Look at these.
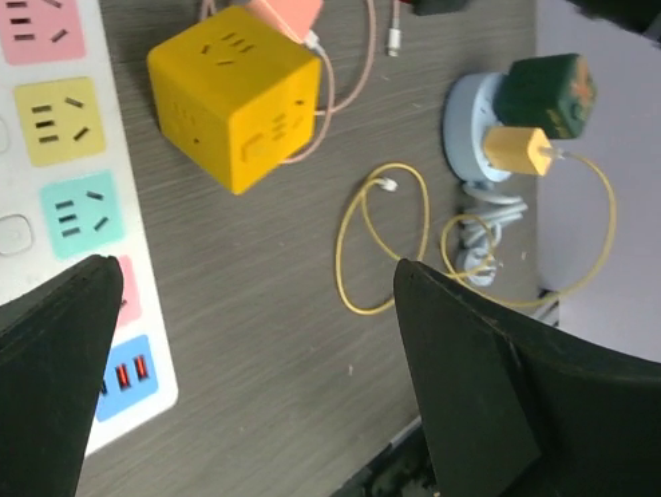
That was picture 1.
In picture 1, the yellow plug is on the right.
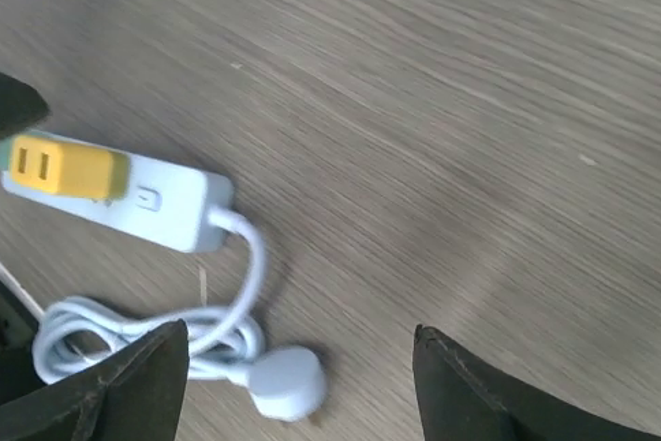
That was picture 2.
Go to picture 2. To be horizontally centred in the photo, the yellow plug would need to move right.
